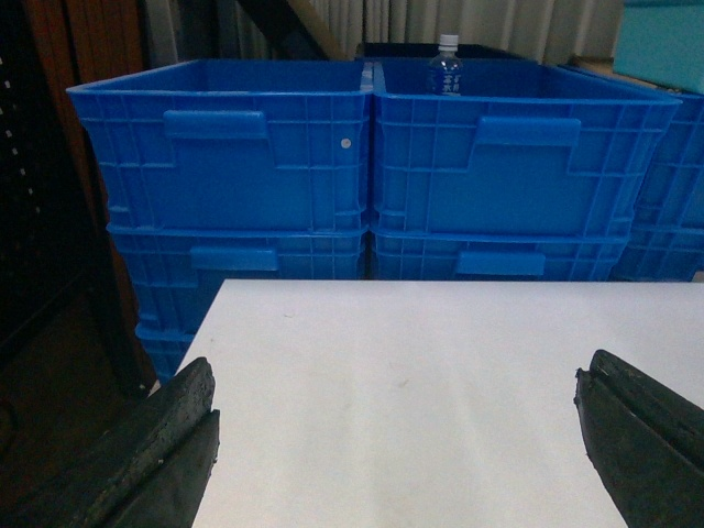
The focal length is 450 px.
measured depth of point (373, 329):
0.46 m
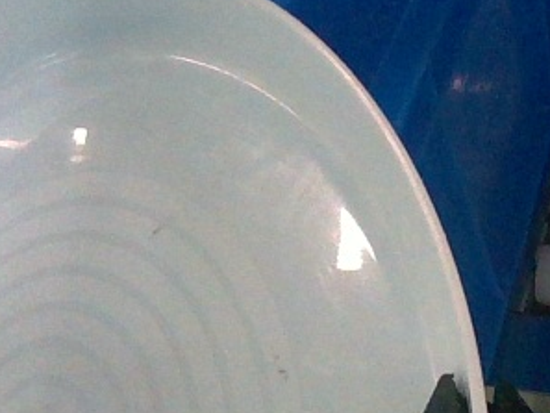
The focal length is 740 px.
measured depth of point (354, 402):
0.11 m
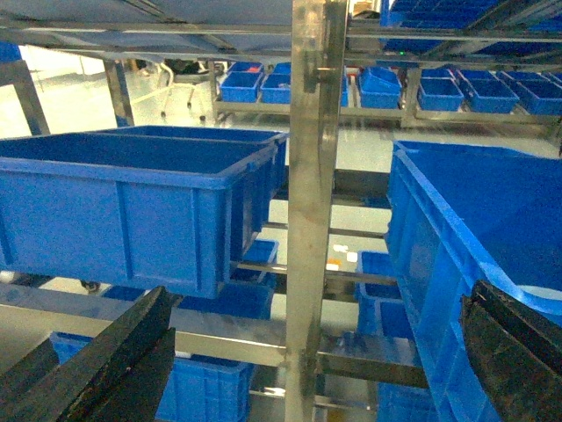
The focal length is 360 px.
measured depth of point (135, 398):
0.08 m
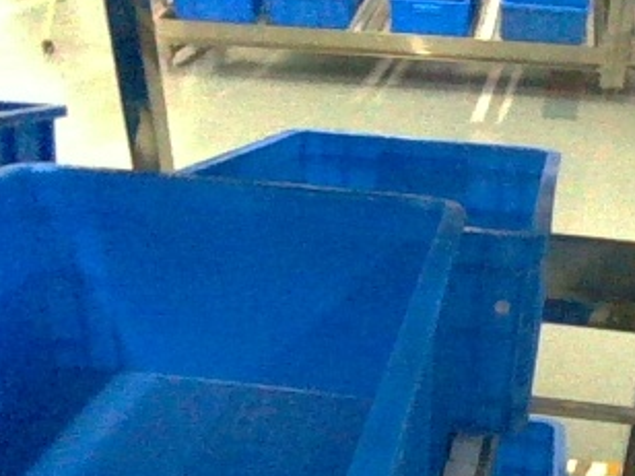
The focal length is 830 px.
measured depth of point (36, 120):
1.11 m
